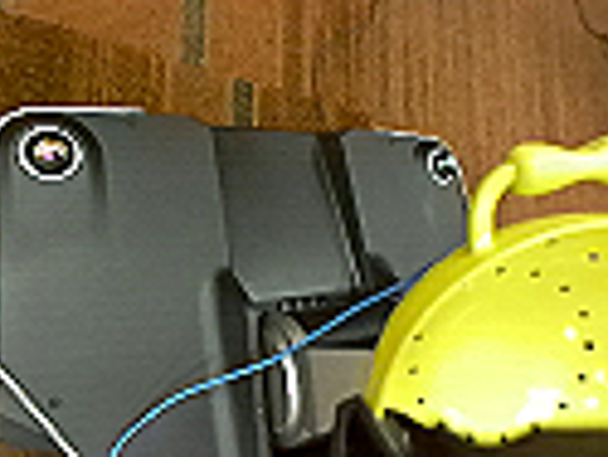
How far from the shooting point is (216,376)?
1.410 feet

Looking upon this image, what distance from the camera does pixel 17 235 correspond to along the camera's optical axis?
402mm

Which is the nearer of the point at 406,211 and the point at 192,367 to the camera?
the point at 192,367

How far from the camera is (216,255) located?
47.7cm

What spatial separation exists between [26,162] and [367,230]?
0.40 meters

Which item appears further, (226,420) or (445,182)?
(445,182)

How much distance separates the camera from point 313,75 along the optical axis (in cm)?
97.4

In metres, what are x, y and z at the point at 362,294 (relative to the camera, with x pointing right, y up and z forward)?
(0.075, -0.085, 0.574)

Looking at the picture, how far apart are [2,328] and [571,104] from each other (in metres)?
1.67

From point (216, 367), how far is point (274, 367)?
0.07 m

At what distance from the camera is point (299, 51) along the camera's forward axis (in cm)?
96.4

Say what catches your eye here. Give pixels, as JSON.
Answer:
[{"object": "yellow-green perforated bowl", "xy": [566, 328]}]

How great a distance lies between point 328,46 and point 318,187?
0.52 meters

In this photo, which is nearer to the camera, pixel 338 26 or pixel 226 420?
pixel 226 420

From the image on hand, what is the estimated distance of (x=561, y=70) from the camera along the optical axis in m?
1.50

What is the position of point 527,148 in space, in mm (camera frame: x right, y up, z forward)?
(61, 22, 123)

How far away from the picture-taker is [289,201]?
59.4 centimetres

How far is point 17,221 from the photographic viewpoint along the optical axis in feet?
1.33
